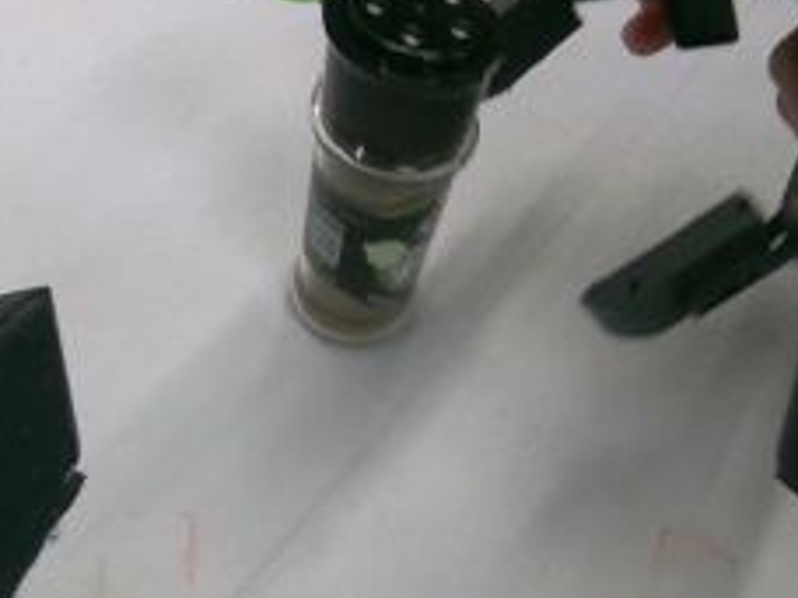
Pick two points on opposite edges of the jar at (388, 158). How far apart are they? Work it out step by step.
Physical span ≈ 3.6 cm
Endpoints: (313, 150), (459, 167)
Span in the image = √((459 - 313)² + (167 - 150)²) = 147 px
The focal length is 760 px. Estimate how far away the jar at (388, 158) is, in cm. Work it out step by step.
Distance = focal length × physical span / span in the image = 760 × 3.6 / 147 = 18.6 cm
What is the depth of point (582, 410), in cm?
24.7
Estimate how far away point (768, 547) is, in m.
0.234
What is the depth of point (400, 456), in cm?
22.8
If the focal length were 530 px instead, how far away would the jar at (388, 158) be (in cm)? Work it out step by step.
Distance = focal length × physical span / span in the image = 530 × 3.6 / 147 = 13.0 cm
